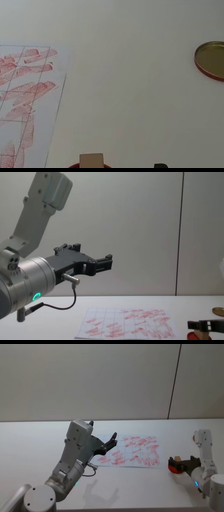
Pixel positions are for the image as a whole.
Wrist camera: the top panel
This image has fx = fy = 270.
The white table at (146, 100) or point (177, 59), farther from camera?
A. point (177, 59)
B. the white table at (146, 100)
A. point (177, 59)
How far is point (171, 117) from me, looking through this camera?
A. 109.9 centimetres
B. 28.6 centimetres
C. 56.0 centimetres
B. 28.6 centimetres
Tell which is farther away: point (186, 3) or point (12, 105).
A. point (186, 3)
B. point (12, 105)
A. point (186, 3)
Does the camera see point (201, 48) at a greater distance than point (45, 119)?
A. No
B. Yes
B. Yes
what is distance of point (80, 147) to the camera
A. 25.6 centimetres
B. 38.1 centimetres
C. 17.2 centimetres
A. 25.6 centimetres
